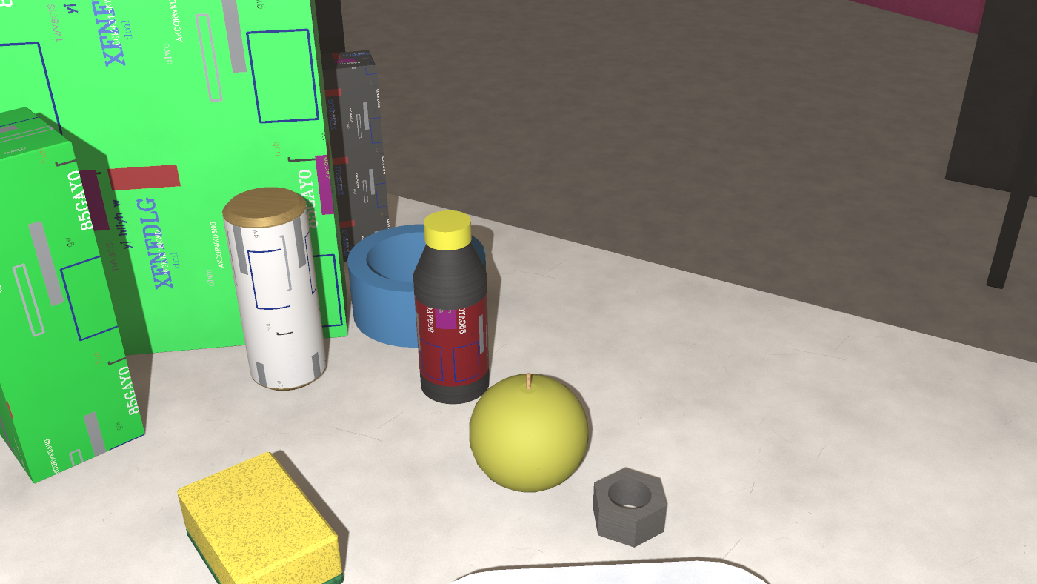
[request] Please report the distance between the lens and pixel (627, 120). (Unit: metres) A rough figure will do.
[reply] About 3.16 m.
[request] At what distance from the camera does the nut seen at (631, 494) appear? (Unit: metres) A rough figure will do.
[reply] About 0.60 m.
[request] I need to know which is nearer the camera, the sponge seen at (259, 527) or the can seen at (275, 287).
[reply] The sponge.
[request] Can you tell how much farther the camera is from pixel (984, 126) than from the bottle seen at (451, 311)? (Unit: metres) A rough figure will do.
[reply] About 2.01 m.
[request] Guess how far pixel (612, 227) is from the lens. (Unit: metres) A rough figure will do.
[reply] About 2.55 m.
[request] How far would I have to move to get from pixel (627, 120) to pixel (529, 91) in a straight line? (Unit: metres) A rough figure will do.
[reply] About 0.39 m.
